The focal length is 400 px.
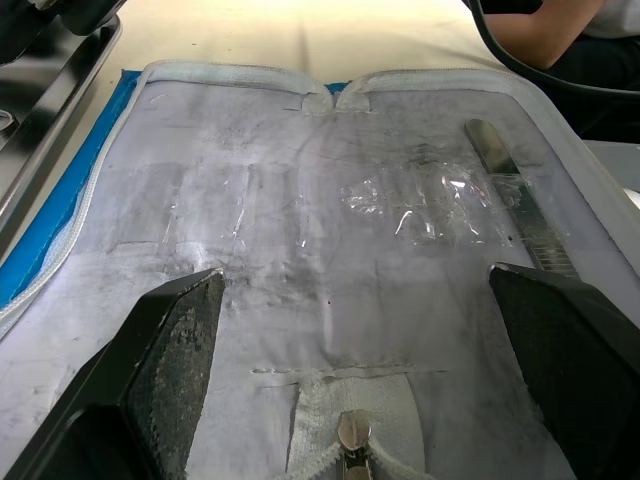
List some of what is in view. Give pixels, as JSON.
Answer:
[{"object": "clear plastic scrap", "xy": [419, 200]}]

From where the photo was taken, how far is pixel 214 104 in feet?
0.58

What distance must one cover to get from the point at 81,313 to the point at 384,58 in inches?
8.44

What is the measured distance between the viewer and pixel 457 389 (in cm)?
9.5

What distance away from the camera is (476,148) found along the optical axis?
0.495 feet

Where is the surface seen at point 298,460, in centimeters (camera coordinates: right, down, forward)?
(-0.5, 4.7, 8.5)

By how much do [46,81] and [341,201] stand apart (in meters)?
0.13

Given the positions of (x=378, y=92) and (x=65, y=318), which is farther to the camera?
(x=378, y=92)

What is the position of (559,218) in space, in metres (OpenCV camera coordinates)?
(0.075, -0.007, 0.124)

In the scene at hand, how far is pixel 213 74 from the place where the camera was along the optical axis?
19.2 centimetres

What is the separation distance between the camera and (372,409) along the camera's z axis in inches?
3.62

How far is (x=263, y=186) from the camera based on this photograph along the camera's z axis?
5.59 inches

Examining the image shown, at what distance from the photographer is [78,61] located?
0.17 meters

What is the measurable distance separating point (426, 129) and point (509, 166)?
37 mm

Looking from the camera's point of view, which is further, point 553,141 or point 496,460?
point 553,141

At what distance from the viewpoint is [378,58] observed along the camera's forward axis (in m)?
0.24

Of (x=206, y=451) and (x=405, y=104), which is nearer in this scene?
(x=206, y=451)

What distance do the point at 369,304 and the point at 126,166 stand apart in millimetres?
106
